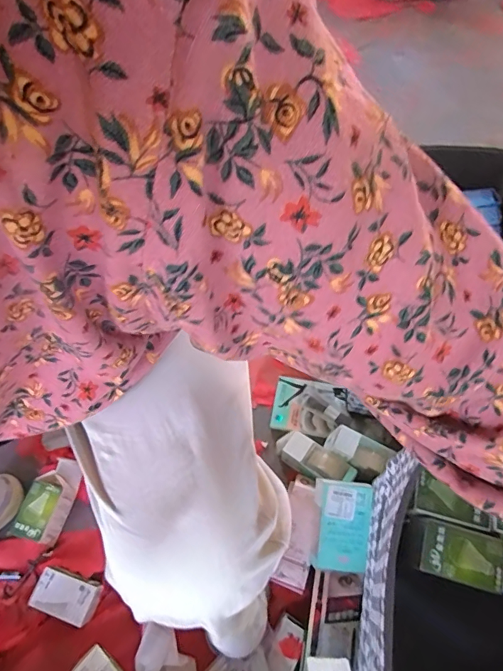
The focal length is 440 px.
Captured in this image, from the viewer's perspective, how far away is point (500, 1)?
1.283 metres

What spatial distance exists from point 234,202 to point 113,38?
5.3 cm

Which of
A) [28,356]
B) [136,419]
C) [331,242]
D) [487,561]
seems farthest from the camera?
[487,561]

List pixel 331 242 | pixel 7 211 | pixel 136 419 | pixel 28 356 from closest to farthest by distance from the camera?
1. pixel 7 211
2. pixel 331 242
3. pixel 28 356
4. pixel 136 419

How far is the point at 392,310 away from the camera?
18.8cm

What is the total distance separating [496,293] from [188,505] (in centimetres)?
19.7

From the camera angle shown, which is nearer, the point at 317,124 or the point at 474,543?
the point at 317,124

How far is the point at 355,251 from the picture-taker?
0.536 ft

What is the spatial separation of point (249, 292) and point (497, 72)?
1.333 m

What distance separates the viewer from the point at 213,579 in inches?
9.67

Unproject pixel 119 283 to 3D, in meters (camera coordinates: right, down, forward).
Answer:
(-0.049, -0.019, 0.163)

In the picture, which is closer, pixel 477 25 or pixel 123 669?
pixel 123 669

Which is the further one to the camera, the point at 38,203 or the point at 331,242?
the point at 331,242

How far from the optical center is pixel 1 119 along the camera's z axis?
0.115 m

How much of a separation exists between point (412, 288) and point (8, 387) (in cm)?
21.8

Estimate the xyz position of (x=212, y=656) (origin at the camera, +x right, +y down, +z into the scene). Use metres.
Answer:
(-0.052, 0.432, 0.590)

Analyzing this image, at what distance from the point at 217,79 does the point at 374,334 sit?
0.123m

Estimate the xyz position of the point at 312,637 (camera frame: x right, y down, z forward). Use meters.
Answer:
(0.077, 0.384, 0.558)

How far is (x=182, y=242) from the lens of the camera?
0.449 ft

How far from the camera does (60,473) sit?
71.2 cm

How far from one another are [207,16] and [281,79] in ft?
0.087

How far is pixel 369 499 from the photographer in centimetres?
58.2

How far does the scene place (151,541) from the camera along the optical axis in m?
0.248
